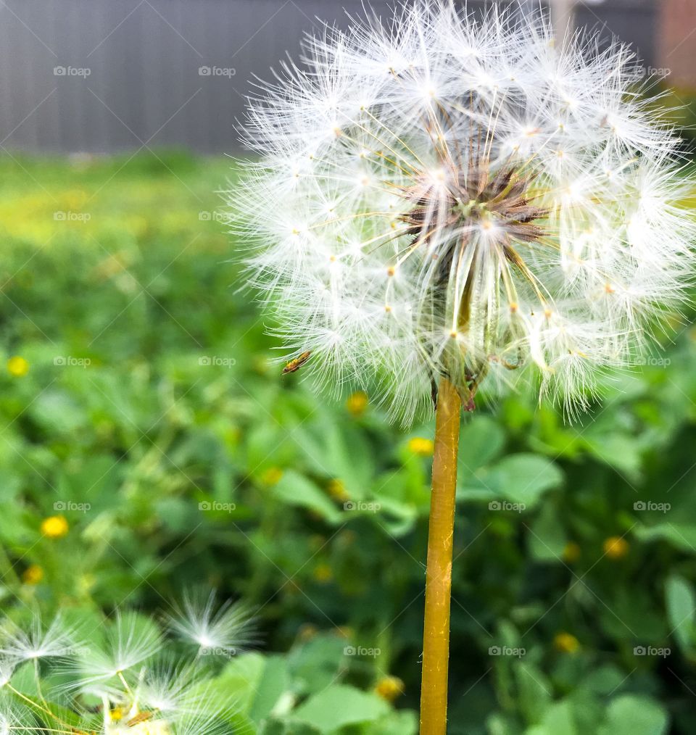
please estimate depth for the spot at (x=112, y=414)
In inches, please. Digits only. 13.5
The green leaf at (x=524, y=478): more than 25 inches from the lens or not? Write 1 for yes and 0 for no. 0
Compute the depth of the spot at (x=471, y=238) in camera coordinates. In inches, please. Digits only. 7.5
